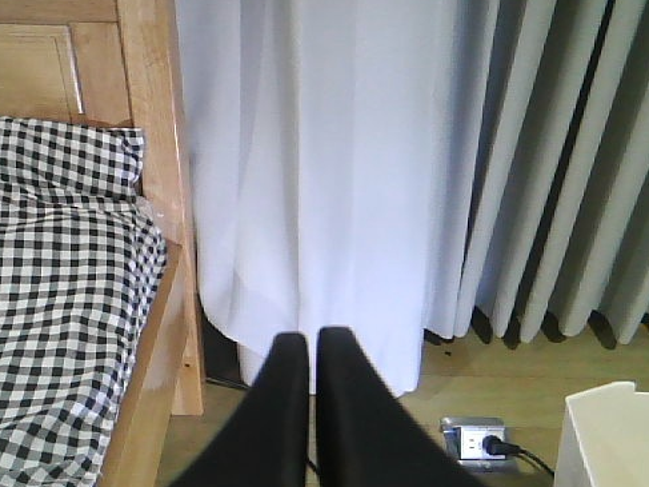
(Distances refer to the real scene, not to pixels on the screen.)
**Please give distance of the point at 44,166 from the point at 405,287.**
63.1cm

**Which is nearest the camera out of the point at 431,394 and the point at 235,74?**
the point at 235,74

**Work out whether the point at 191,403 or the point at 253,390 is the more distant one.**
the point at 191,403

